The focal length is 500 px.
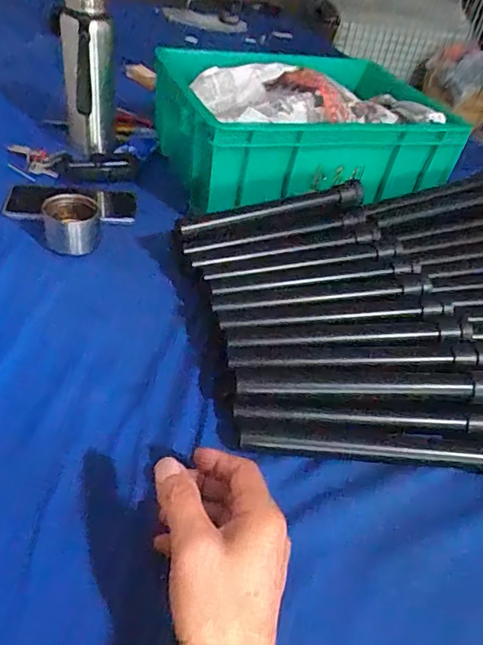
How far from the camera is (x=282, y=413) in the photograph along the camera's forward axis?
1.413 ft

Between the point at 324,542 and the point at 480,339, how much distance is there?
0.265m

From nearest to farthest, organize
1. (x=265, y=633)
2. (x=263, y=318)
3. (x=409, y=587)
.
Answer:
(x=265, y=633), (x=409, y=587), (x=263, y=318)

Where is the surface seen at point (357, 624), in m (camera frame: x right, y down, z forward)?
(0.079, 0.205, 0.336)

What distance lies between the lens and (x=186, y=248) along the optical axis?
22.19 inches

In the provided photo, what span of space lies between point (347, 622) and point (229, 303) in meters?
0.289

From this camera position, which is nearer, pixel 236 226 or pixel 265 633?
pixel 265 633

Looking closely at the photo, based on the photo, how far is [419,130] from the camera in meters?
0.666

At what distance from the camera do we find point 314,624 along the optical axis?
0.334 metres

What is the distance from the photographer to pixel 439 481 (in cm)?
41.0

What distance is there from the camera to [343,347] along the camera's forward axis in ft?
1.535

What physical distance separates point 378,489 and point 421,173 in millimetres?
527

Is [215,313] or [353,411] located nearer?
[353,411]

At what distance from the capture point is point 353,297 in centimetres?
52.3

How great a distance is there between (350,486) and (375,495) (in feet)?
0.068

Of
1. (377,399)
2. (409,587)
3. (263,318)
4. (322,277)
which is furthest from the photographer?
(322,277)

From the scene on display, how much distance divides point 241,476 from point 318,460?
11.4 centimetres

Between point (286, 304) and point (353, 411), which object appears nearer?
point (353, 411)

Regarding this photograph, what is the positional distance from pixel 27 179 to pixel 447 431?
0.607 m

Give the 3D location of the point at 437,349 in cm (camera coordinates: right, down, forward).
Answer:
(18.7, 2.6, 47.2)

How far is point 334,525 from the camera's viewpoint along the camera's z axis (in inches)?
15.02

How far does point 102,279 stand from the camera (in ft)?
1.860

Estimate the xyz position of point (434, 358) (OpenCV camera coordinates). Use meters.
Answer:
(0.182, 0.034, 0.466)
